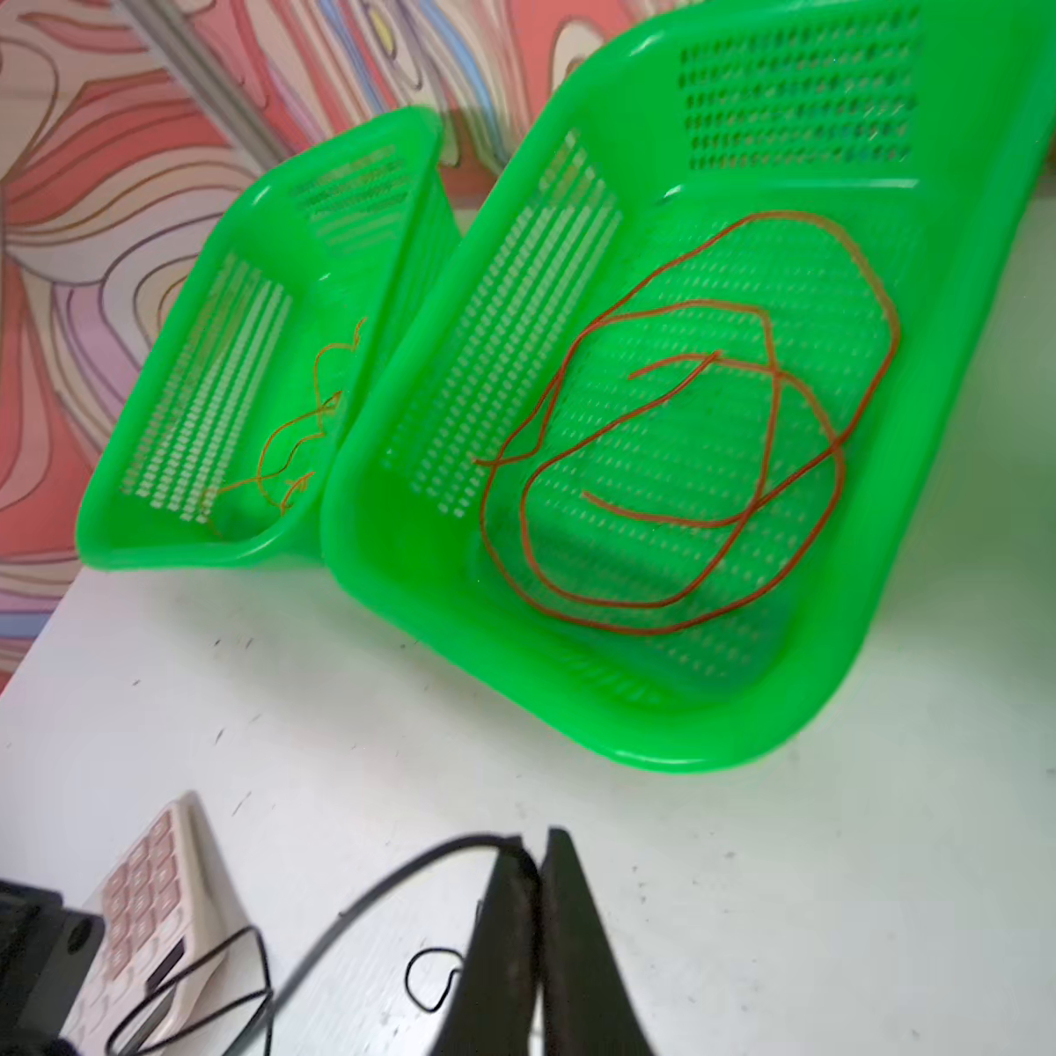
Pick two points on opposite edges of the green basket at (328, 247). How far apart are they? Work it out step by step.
Actual span ≈ 37.3 cm
Opposite edges: (182, 565), (385, 114)
Span in pixels = √((385 - 182)² + (565 - 114)²) = 495 px
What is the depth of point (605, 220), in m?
0.425
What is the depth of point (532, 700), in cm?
22.4
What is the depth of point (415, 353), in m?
0.348
